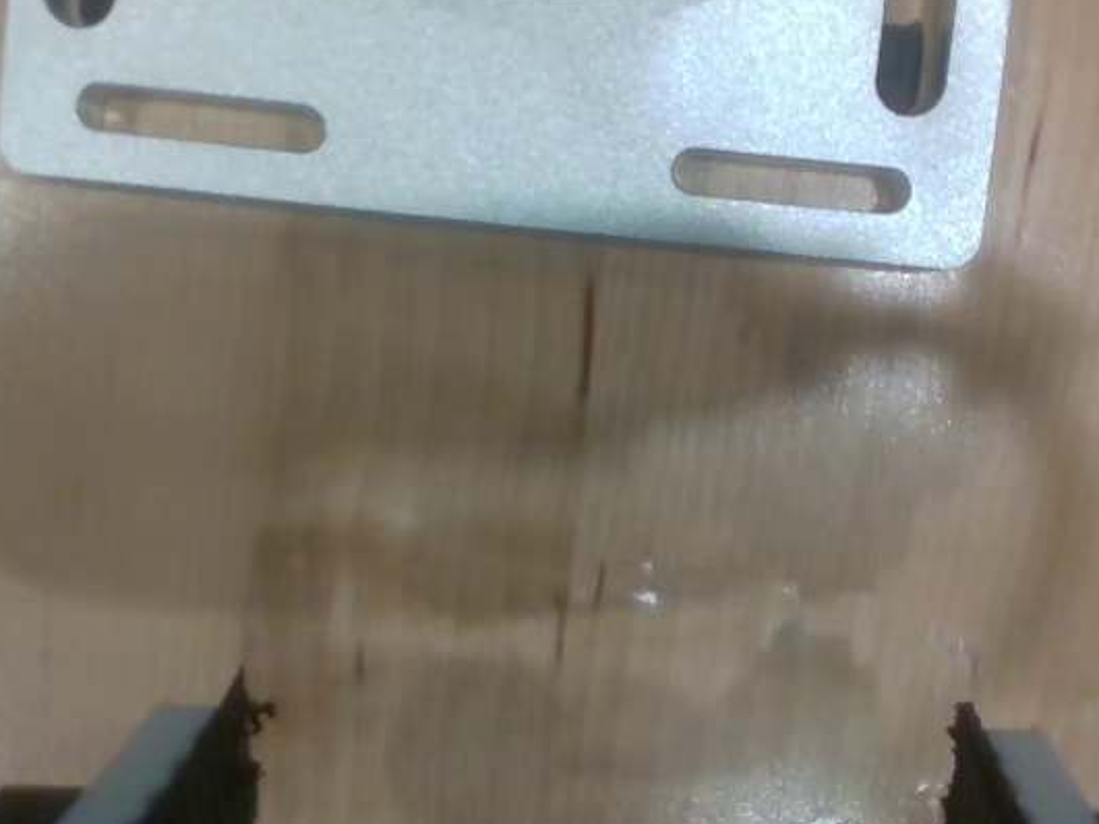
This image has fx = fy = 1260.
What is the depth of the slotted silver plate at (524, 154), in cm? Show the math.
Physical span ≈ 12.9 cm
Edges: (3, 95), (998, 95)
Span in the image = 998 - 3 = 995 px
Distance from the camera = focal length * physical span / span in the image = 1260 * 12.9 / 995 = 16.3 cm
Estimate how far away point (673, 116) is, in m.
0.166
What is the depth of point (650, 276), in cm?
17.2
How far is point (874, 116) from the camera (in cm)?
16.6
